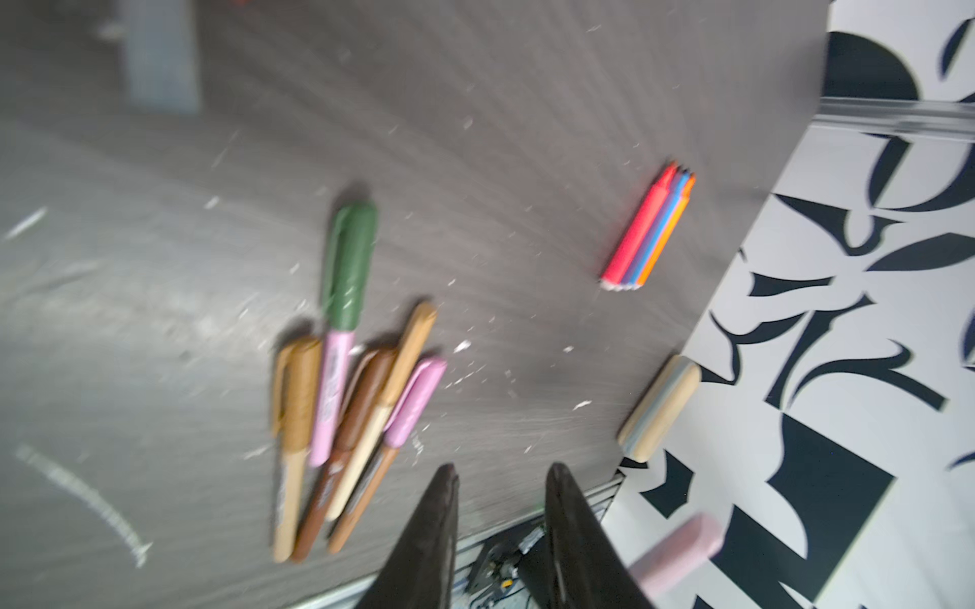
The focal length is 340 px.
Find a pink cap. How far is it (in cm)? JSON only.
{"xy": [428, 373], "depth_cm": 21.2}
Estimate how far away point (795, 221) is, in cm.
60.5
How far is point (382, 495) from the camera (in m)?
0.243
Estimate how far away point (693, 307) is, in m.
0.555
